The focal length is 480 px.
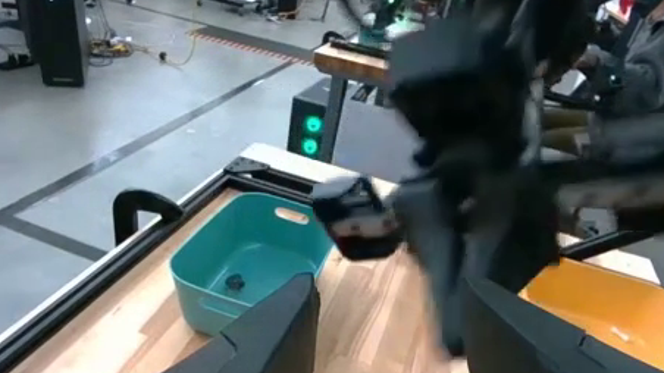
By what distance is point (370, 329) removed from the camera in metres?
0.574

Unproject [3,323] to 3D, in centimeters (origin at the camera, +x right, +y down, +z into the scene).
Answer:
(-107.2, 45.0, 155.8)

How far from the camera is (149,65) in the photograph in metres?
4.102

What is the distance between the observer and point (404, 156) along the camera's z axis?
5.545ft

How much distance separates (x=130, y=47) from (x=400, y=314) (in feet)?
14.454

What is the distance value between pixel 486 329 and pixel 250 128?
3.287 meters

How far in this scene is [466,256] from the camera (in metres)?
0.211

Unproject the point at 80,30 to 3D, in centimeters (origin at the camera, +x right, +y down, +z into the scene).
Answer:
(-171.5, -106.3, 336.6)

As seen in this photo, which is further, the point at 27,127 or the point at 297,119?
the point at 27,127

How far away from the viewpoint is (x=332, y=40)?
1.959 m

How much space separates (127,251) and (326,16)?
606.5 centimetres

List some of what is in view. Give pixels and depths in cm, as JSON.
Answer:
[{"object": "green bin", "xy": [246, 256], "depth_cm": 64.9}]

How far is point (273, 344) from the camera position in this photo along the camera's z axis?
0.070 m

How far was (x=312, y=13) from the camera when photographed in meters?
6.264

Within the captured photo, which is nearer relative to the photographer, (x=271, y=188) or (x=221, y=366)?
(x=221, y=366)

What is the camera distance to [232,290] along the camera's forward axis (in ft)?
1.938

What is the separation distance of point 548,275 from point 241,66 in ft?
13.603

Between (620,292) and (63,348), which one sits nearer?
(63,348)
